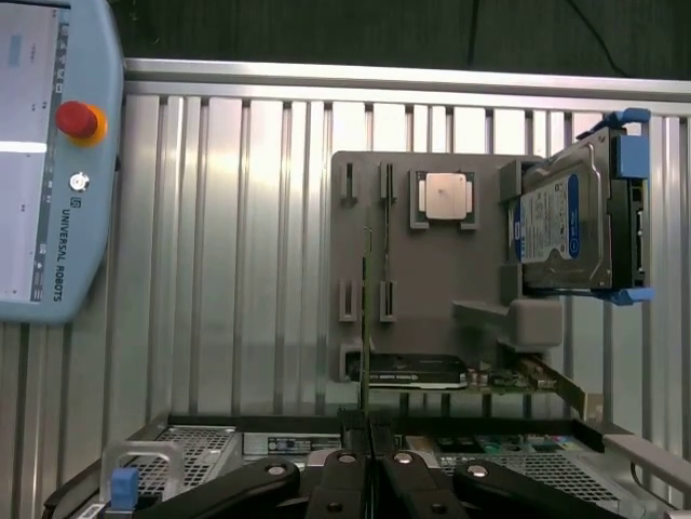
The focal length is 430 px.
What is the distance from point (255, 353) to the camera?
15.73 inches

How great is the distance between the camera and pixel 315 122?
0.413 m

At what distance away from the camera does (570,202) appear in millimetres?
299

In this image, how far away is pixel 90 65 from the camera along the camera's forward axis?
14.51 inches

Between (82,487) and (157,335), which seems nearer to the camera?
(82,487)

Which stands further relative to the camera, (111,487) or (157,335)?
(157,335)

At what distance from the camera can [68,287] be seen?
14.20 inches

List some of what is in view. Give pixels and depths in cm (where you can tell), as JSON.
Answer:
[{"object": "ram", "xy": [367, 314]}, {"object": "teach pendant", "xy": [49, 162], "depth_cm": 36.6}, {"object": "tray", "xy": [432, 281], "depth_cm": 40.1}]

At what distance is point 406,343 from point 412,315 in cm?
2.7

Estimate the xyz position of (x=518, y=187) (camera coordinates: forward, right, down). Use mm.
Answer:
(372, 153, -67)

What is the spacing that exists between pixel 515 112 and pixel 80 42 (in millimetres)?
408

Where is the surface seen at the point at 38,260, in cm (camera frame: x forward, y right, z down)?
(36.5, -26.6, -0.4)

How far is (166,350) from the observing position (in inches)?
15.62

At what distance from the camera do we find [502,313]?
0.294 meters

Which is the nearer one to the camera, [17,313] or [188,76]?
[17,313]

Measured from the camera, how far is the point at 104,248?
14.49 inches

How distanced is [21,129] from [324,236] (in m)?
0.283

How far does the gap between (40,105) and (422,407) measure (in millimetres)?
440
